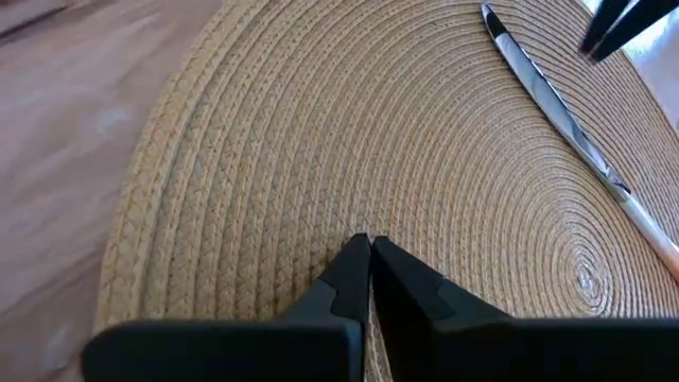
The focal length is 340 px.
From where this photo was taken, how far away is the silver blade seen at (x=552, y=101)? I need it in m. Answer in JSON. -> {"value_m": 0.170}
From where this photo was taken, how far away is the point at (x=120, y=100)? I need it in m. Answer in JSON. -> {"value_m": 0.085}
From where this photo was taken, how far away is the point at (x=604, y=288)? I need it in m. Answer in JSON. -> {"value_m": 0.162}
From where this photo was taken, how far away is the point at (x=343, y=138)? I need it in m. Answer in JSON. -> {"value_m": 0.111}
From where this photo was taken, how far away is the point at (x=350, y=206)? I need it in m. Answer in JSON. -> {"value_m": 0.107}
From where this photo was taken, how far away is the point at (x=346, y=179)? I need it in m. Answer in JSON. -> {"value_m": 0.108}
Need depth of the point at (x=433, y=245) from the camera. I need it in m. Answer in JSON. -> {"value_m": 0.120}
